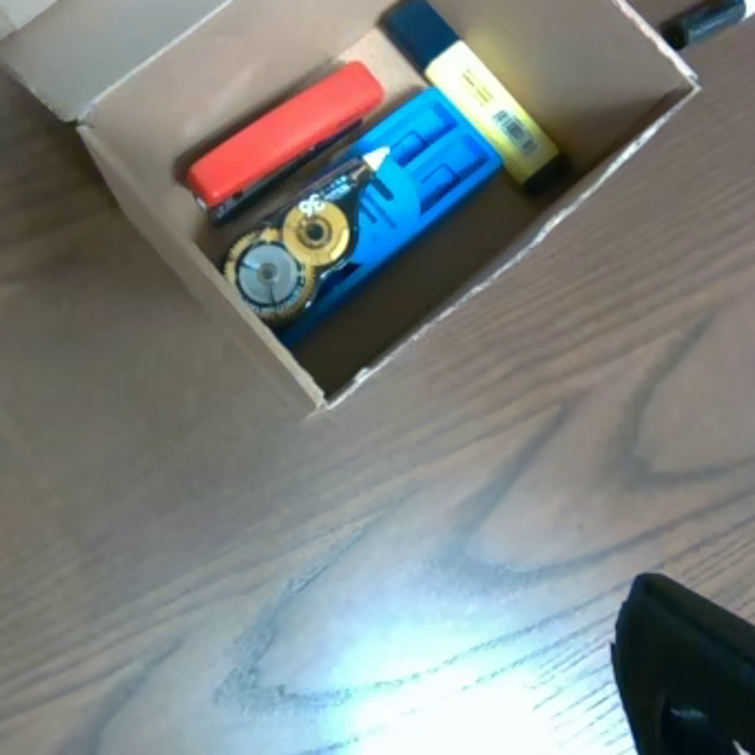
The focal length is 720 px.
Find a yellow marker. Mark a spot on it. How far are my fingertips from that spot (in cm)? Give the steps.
Where the fingertips would meet: pixel (272, 612), depth: about 9.5 cm
Yellow marker: pixel (423, 36), depth: about 35.8 cm
Ahead = object depth - fingertip depth = 35.8 - 9.5 = 26.3 cm
Right of the fingertips: about 7.3 cm
Down from the fingertips: about -19.5 cm
Distance = sqrt(ahead^2 + right^2 + down^2) = sqrt(26.3^2 + 7.3^2 + (-19.5)^2) = 33.5 cm
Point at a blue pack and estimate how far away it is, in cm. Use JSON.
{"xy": [443, 160], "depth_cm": 34.0}
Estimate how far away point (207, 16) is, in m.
0.265
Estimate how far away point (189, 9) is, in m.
0.276
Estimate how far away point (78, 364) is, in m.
0.345
